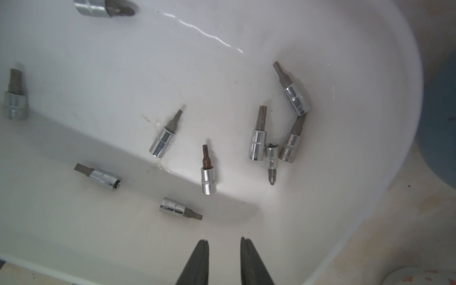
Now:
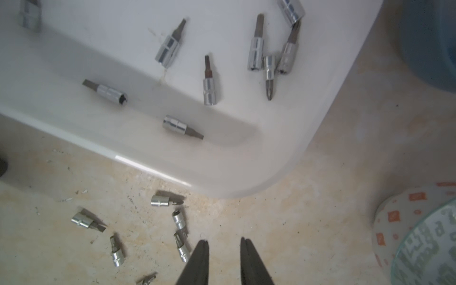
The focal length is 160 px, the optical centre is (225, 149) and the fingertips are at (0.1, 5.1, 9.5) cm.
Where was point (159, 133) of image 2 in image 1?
[154, 215]
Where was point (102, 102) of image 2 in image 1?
[95, 188]
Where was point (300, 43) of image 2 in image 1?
[305, 133]
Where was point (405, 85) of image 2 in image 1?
[417, 169]
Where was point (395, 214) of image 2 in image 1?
out of view
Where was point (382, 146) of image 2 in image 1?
[391, 224]
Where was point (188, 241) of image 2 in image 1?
out of view
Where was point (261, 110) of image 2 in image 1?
[263, 192]
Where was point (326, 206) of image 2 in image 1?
[329, 276]
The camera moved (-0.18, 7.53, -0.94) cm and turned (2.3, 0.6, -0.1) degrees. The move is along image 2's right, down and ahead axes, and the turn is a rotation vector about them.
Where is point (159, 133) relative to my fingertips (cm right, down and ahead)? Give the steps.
Match in image 1: (154, 215)
Lens distortion: small
With the camera's turn undone = (154, 215) rotated by (-2.3, -0.6, 0.1) degrees = (151, 223)
Parallax in y = 223 - 133 = 90 px
Pixels from centre = 223 - 149 = 74 px
Depth = (focal length * move down - pixels from centre * move ahead) / parallax = (160 * 7.53 - 74 * (-0.94)) / 90 = (1204.8 - (-69.56)) / 90 = 1274.36 / 90 = 14.2 cm
Right of the camera = (x - centre x) * depth / focal length = (159 - 225) * 14.2 / 160 = -5.9 cm
Down from the camera = (y - centre y) * depth / focal length = (133 - 149) * 14.2 / 160 = -1.4 cm
From the fingertips = (right, down, depth) - fingertips = (-5.9, -1.4, 14.2) - (0.1, 5.1, 9.5) = (-6.0, -6.5, 4.7) cm
If I closed now, would that point be between the fingertips? no
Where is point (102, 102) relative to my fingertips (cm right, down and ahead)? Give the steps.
Match in image 1: (95, 188)
Lens distortion: small
With the camera's turn undone = (95, 188) rotated by (-2.3, -0.6, 0.1) degrees = (91, 195)
Parallax in y = 195 - 102 = 93 px
Pixels from centre = 195 - 149 = 46 px
Depth = (focal length * move down - pixels from centre * move ahead) / parallax = (160 * 7.53 - 46 * (-0.94)) / 93 = (1204.8 - (-43.24)) / 93 = 1248.04 / 93 = 13.4 cm
Right of the camera ~ -10.3 cm
Down from the camera ~ -3.7 cm
From the fingertips = (right, down, depth) - fingertips = (-10.3, -3.7, 13.4) - (0.1, 5.1, 9.5) = (-10.4, -8.8, 3.9) cm
If I closed now, would that point be between the fingertips? no
